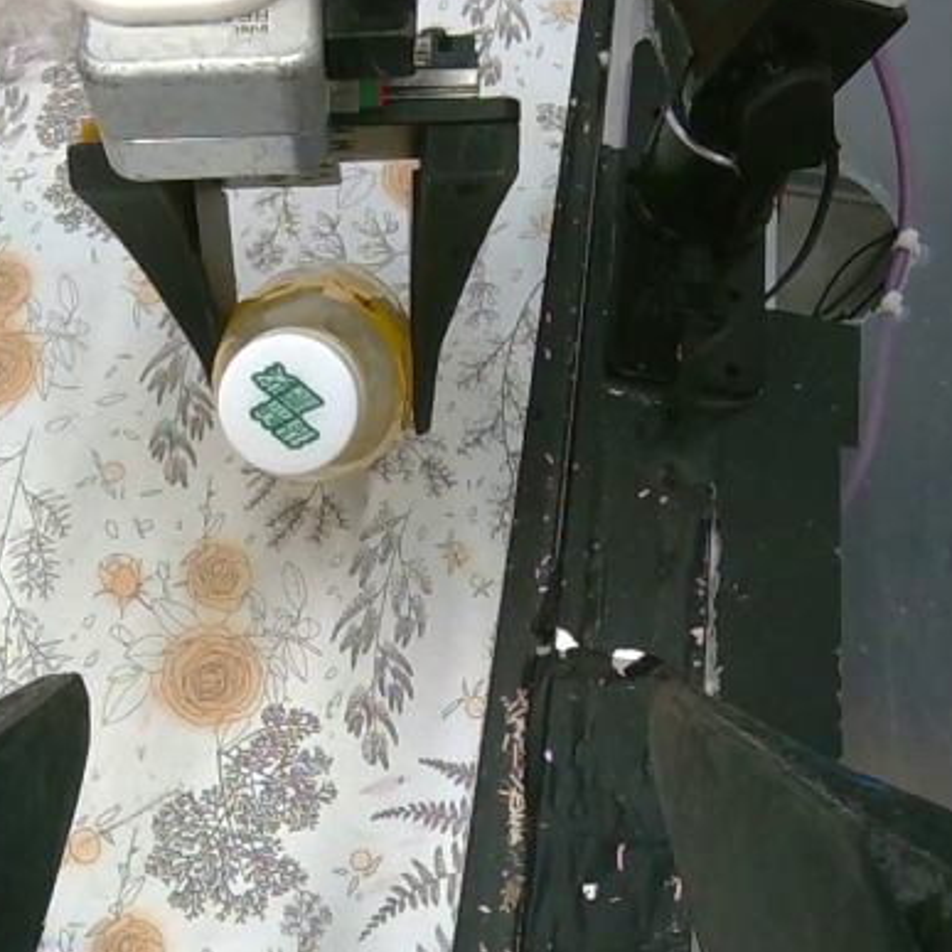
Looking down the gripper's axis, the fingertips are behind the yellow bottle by 0.077 metres.
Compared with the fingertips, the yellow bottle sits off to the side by 0.012 metres to the left.
